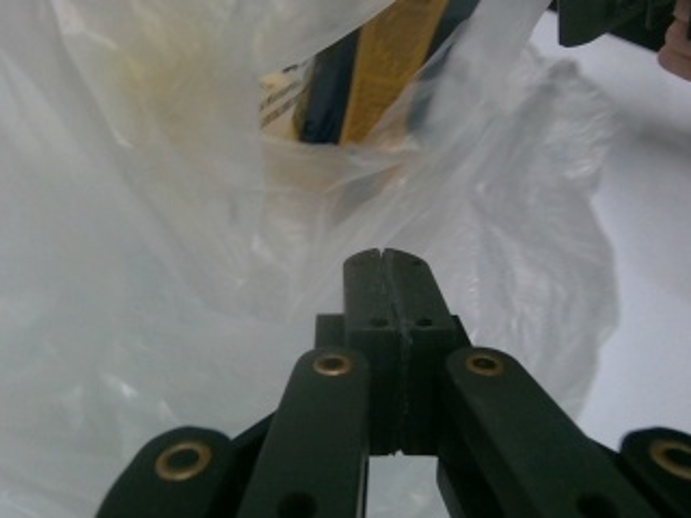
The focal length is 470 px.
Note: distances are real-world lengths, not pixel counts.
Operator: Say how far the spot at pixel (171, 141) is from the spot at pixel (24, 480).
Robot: approx. 5.6 inches
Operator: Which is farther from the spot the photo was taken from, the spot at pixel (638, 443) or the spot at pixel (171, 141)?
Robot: the spot at pixel (171, 141)
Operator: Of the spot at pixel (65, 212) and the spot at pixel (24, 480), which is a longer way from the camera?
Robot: the spot at pixel (65, 212)
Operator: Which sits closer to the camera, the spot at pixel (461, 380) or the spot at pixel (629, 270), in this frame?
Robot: the spot at pixel (461, 380)
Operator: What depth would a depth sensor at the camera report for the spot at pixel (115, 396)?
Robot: approx. 5.5 inches
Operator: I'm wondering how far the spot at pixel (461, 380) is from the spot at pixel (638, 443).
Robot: approx. 0.9 inches
